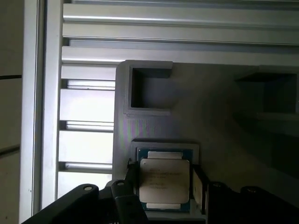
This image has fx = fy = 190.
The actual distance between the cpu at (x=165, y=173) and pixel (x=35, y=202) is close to 13.2 centimeters.
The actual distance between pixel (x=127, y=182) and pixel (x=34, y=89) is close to 13.1 centimeters.
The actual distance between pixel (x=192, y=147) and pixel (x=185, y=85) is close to 5.5 centimeters.
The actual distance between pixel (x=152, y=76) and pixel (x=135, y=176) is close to 8.3 centimeters.
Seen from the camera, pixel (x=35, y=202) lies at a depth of 17.8 centimeters.
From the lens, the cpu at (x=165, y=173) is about 15.5 centimeters away.
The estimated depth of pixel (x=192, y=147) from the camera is 15.8 centimeters.
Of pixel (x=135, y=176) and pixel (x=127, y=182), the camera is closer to pixel (x=127, y=182).
